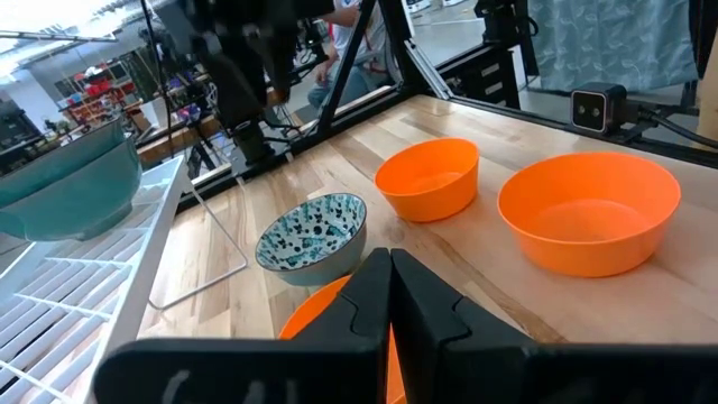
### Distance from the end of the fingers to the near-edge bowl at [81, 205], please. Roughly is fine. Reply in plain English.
Distance is 26 centimetres.

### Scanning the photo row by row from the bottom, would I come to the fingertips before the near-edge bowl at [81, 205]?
Yes.

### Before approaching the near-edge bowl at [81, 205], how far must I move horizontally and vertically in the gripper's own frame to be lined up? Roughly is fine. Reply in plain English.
In the gripper's own frame, pointing the fingers straight at the near-edge bowl at [81, 205] calls for a shift of 21 centimetres to the left and 3 centimetres down.

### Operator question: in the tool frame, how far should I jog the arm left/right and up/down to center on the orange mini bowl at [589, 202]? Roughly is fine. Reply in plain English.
The gripper should go 20 centimetres to the right and 5 centimetres down.

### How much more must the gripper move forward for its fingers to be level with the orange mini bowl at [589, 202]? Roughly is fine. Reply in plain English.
21 centimetres forward.

